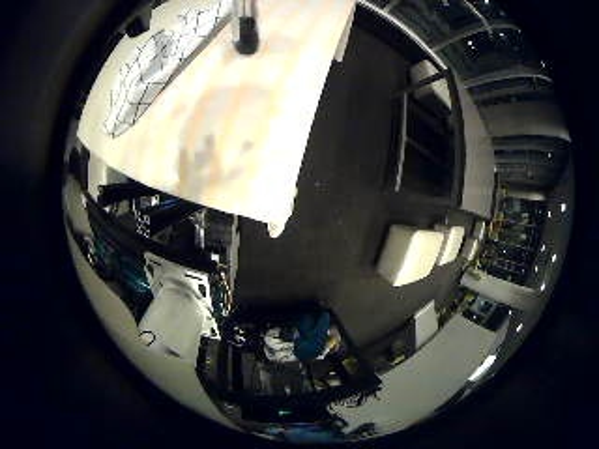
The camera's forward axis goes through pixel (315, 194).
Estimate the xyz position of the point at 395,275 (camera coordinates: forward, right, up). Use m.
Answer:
(0.943, 0.620, -0.760)

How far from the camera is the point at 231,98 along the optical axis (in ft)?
0.663

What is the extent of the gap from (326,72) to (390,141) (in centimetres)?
109.7

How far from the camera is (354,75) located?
1038mm

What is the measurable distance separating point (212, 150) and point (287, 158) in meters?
0.132

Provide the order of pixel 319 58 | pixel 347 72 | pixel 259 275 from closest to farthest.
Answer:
pixel 319 58, pixel 259 275, pixel 347 72

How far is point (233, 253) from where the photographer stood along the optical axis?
551 millimetres

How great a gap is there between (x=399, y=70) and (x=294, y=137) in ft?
6.330

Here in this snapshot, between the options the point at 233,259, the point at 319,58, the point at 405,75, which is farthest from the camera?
the point at 405,75

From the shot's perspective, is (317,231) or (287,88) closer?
(287,88)

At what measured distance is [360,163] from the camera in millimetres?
1050

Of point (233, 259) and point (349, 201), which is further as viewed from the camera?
point (349, 201)

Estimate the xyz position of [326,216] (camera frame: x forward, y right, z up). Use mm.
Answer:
(960, 42, -222)

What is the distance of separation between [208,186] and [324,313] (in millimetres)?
1171

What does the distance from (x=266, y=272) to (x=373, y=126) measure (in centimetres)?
137.9

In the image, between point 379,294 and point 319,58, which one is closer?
point 319,58

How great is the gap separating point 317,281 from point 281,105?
1.141 m

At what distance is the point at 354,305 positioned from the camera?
3.570 ft

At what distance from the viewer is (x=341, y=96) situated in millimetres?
993

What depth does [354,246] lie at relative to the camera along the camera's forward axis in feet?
3.437

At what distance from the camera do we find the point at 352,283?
1059mm

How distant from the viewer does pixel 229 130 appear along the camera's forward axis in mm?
206

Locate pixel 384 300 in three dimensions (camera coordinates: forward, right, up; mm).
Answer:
(1242, 742, -1351)
